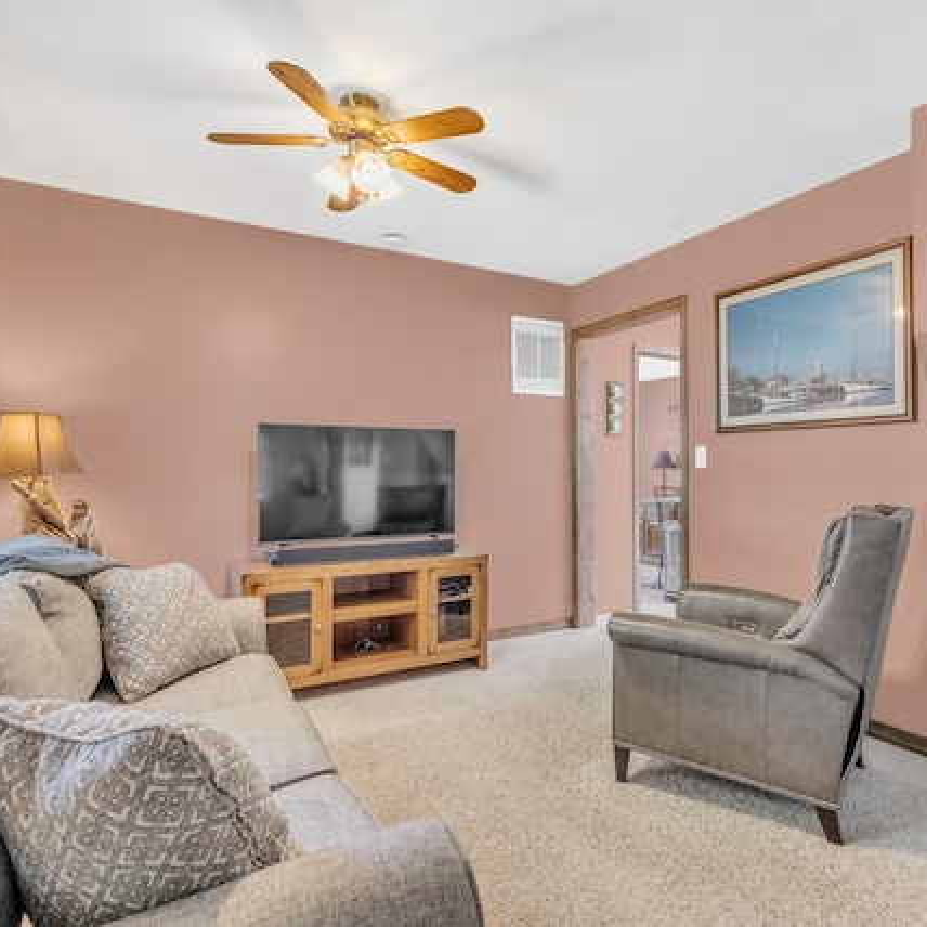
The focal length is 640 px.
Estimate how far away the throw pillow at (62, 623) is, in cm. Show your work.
Endpoints: (35, 572), (92, 698)
Physical size ~ 39.9 cm
Apparent size = sqrt((92 - 35)**2 + (698 - 572)**2) = 138 px
Distance = focal length * physical size / apparent size = 640 * 39.9 / 138 = 185.0 cm
